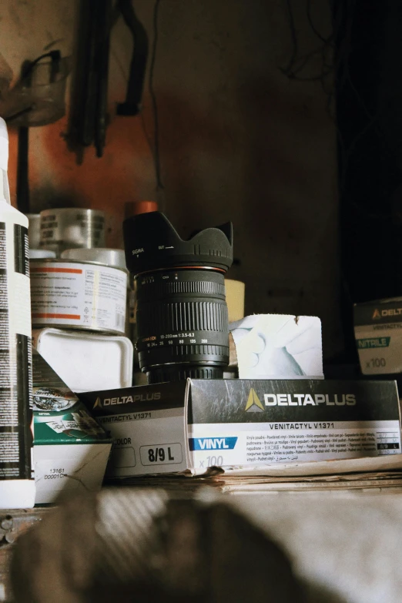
What's the overall length of the black camera lens @ (179, 298)?
A. 11.1 in B. 5.1 in
B. 5.1 in
Find the depth of the paper packaging @ (65, 439).
A. 24.5 in B. 35.5 in C. 16.9 in D. 11.6 in
B. 35.5 in
I'd like the distance from the camera to the black camera lens @ (179, 298).
A. 25.1 in B. 37.7 in C. 16.8 in D. 56.4 in
B. 37.7 in
How long is the lens zoom ring @ (182, 317), measured along its longest visible side?
A. 4.7 in B. 2.7 in
B. 2.7 in
